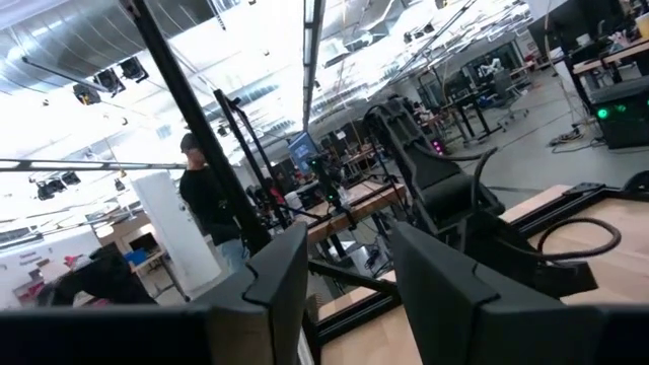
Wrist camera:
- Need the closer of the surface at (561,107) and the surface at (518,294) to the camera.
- The surface at (518,294).
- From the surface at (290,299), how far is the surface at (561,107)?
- 636cm.
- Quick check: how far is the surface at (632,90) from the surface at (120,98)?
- 535cm.
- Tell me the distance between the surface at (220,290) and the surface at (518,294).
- 6cm.
